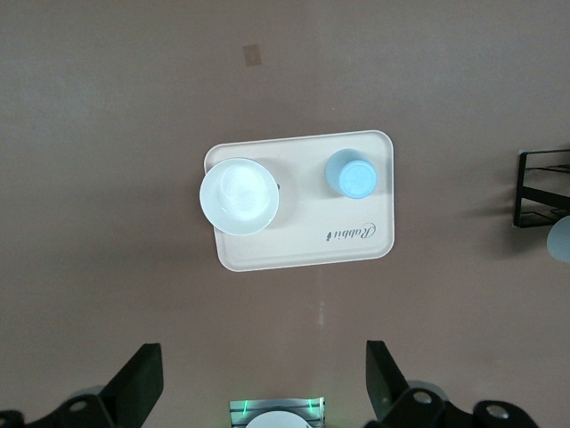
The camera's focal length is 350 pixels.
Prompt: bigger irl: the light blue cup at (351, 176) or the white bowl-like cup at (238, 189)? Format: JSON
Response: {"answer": "white bowl-like cup"}

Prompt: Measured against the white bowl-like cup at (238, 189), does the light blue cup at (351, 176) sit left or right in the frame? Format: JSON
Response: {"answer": "right"}

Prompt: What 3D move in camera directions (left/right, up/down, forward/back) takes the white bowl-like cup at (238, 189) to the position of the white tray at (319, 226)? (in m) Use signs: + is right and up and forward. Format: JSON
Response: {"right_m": 0.134, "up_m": -0.061, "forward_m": 0.038}

